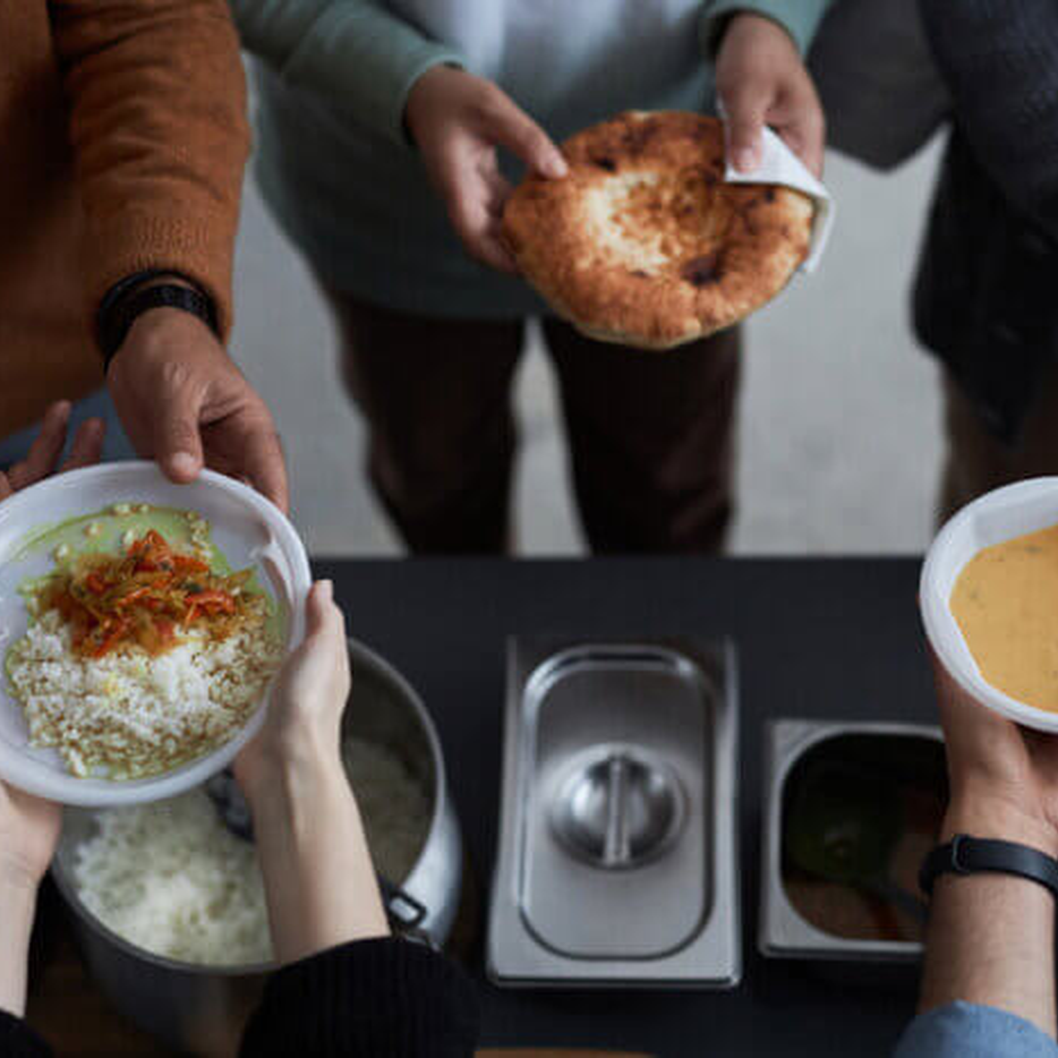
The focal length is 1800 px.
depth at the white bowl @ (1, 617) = 0.971 metres
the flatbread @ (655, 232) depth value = 1.220 metres
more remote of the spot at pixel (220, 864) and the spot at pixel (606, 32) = the spot at pixel (606, 32)
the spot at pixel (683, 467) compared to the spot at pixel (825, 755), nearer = the spot at pixel (825, 755)
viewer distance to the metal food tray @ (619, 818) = 1.071 metres
